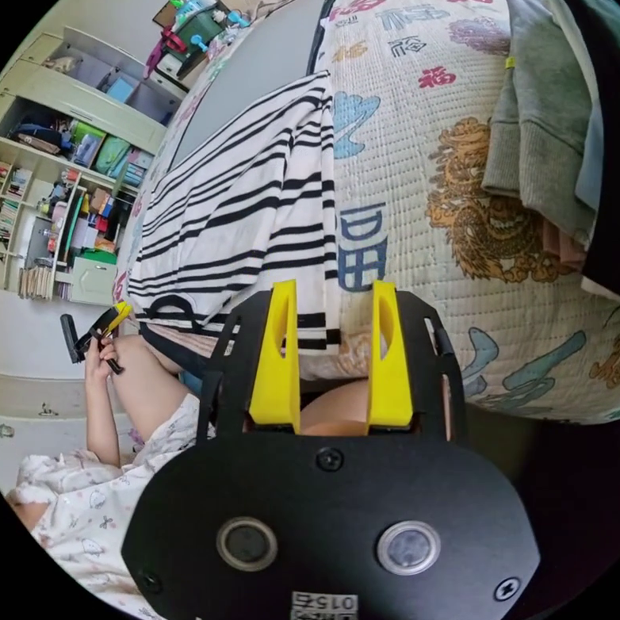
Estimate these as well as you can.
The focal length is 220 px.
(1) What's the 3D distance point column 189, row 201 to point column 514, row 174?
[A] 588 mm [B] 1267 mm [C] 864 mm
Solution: [A]
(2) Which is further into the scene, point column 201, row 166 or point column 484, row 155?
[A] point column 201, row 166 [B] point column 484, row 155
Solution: [A]
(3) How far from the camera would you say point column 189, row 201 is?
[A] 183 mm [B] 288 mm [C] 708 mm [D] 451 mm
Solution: [D]
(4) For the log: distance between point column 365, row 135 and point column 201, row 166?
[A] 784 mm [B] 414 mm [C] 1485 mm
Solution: [B]
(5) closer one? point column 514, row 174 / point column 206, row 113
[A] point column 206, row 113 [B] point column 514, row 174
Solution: [B]
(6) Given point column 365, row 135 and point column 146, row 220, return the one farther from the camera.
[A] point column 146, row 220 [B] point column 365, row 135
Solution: [A]
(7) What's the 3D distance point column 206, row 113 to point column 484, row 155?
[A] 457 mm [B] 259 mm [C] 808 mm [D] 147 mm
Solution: [C]
